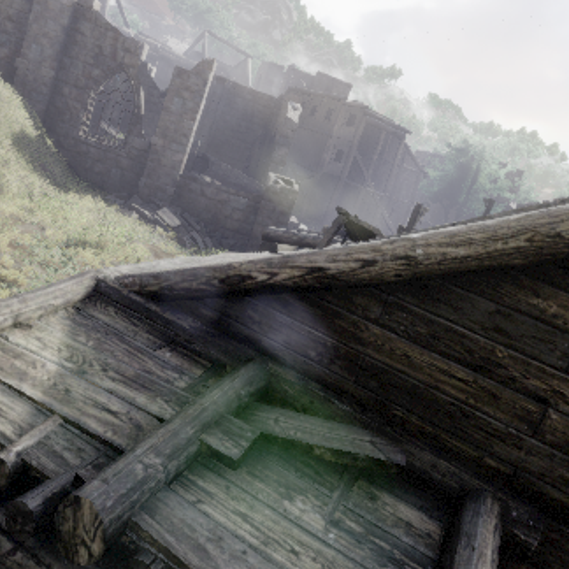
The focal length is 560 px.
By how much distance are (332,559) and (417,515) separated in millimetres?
949

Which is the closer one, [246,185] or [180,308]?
[180,308]

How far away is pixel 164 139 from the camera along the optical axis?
69.9 feet

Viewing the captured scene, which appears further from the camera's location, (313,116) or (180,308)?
(313,116)

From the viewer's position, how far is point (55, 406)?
4.40 metres

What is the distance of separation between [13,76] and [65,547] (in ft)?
69.6

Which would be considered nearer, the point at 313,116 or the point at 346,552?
the point at 346,552

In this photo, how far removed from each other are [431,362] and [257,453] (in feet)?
5.40

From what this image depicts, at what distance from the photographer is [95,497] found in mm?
3537

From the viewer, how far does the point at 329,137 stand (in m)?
41.9

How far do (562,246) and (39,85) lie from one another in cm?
2094

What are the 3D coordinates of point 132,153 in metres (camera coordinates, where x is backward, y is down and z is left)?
(-21.68, -5.16, 5.91)

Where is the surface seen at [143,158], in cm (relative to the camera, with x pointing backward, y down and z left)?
(-2178, -498, 552)

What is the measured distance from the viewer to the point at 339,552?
156 inches

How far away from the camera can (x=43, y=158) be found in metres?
18.5

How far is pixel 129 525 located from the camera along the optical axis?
12.0 feet

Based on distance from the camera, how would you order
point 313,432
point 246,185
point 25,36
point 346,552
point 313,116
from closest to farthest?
point 346,552 < point 313,432 < point 25,36 < point 246,185 < point 313,116

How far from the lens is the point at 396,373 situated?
5.01 meters

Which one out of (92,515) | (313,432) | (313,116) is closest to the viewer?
(92,515)

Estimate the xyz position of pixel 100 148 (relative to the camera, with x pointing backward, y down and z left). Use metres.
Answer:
(-21.52, -5.33, 7.09)

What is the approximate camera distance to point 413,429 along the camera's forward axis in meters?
5.04

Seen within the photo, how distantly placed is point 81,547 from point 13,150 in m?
15.6

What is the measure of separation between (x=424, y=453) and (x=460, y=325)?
1163 mm
